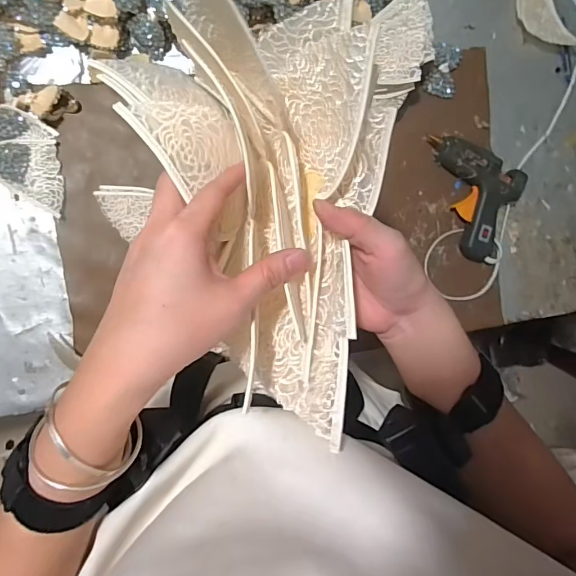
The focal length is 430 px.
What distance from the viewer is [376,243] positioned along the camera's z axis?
28.2 centimetres

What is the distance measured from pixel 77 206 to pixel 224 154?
399 mm

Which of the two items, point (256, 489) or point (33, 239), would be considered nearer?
point (256, 489)

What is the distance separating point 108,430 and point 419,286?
212 mm

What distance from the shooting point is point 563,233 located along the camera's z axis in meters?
0.78

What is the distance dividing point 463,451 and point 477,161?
1.615 feet

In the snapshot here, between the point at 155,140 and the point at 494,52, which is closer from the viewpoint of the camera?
the point at 155,140

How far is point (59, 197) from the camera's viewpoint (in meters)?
0.59

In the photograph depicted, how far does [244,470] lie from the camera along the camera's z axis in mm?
314

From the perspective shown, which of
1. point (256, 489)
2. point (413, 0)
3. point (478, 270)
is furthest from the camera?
point (478, 270)

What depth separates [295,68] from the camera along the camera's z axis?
0.878ft

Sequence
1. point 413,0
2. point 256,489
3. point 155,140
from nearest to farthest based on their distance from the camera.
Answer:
point 155,140 → point 256,489 → point 413,0

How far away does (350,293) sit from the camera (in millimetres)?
286

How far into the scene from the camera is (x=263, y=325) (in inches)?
13.09

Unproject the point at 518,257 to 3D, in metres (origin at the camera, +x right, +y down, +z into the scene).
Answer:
(0.397, -0.060, 0.763)

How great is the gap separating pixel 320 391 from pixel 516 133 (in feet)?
2.20

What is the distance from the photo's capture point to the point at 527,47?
0.70 m

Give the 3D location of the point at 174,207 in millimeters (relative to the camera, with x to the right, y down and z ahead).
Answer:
(-72, -53, 268)

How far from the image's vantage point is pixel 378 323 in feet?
1.09

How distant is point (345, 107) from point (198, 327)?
0.16 metres

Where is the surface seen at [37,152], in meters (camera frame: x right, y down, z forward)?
(-0.357, -0.196, 0.579)

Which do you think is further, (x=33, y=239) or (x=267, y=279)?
(x=33, y=239)

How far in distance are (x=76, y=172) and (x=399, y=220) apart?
498 millimetres
